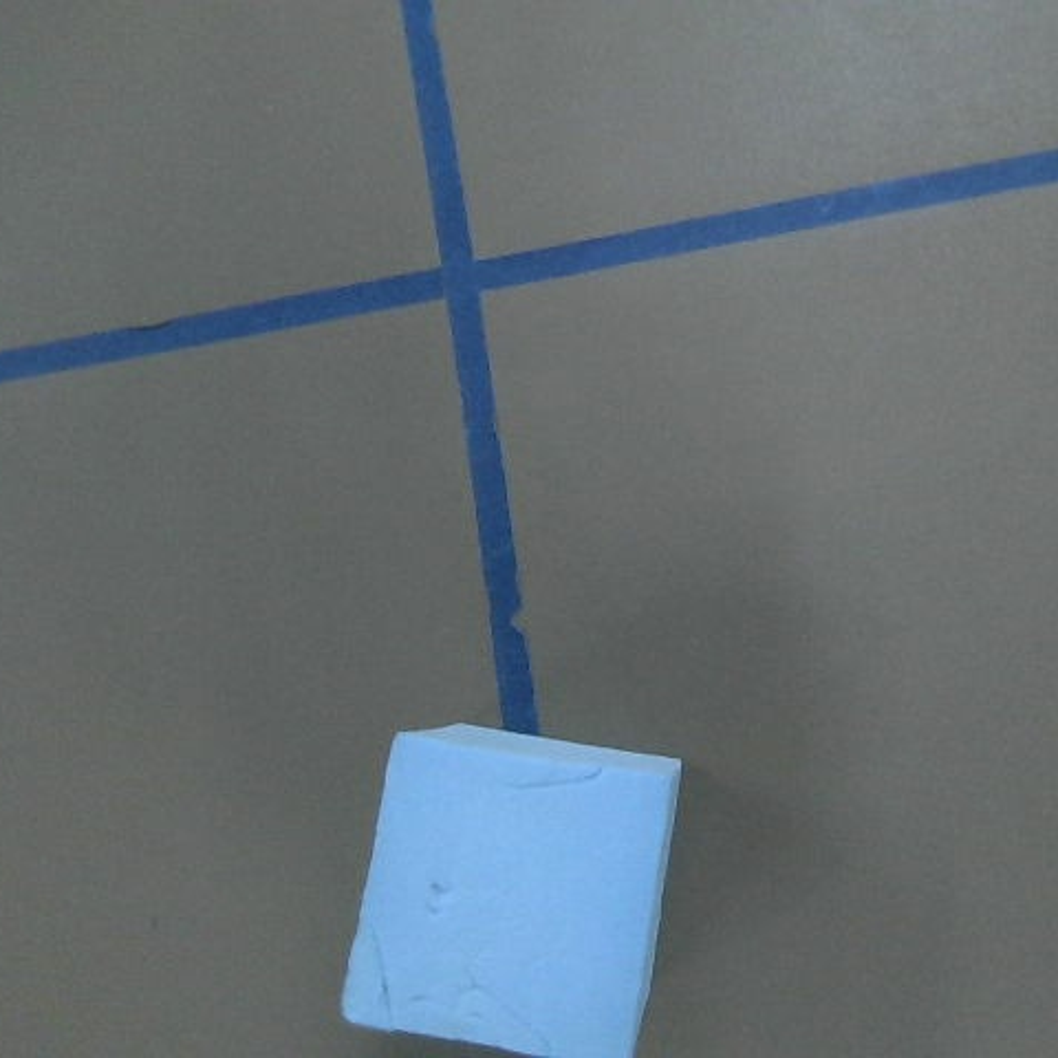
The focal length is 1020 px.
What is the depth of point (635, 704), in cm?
27.5
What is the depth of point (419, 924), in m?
0.20
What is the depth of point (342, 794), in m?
0.28
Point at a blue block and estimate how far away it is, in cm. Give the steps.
Pixel: (512, 898)
Edge pixels: (370, 869), (657, 916)
Apparent span = √((657 - 370)² + (916 - 869)²) = 291 px
Actual span ≈ 6.0 cm
Distance from the camera = focal length × actual span / apparent span = 1020 × 6.0 / 291 = 21.0 cm
